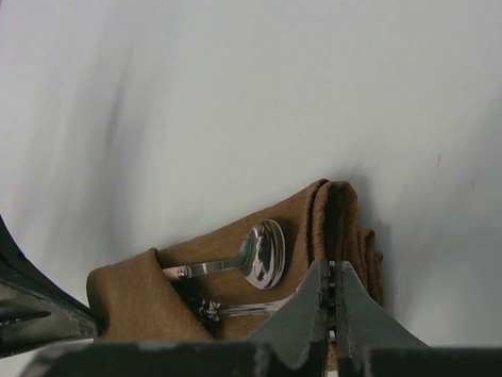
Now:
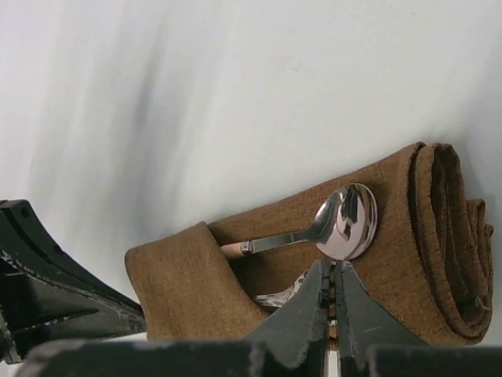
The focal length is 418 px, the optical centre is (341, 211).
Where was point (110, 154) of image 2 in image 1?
[84, 186]
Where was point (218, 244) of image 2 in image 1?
[161, 268]
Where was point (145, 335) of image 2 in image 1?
hidden
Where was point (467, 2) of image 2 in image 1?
[345, 74]
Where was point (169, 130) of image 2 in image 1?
[131, 167]
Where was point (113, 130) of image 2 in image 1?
[88, 164]
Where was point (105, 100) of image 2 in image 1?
[83, 138]
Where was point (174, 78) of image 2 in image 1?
[137, 122]
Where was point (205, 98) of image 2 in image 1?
[159, 141]
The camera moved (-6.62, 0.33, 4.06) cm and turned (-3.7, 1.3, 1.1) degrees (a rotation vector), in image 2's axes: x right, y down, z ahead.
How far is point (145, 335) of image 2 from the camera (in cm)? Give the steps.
Match in image 1: hidden, so can't triangulate
Depth by eye ≈ 31.6 cm
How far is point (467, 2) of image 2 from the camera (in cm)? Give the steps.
Match in image 1: (345, 74)
Lens distortion: small
With the camera's turn undone = (345, 74) rotated by (3.7, -1.3, -1.1) degrees = (333, 43)
Parallax in x = 333 - 467 = -134 px
Pixels from centre = 333 - 341 = -8 px
Depth = (focal length * move right - pixels from centre * move ahead) / parallax = (418 * (-6.62) - (-8) * 4.06) / (-134) = (-2767.16 - (-32.48)) / (-134) = -2734.68 / (-134) = 20.4 cm
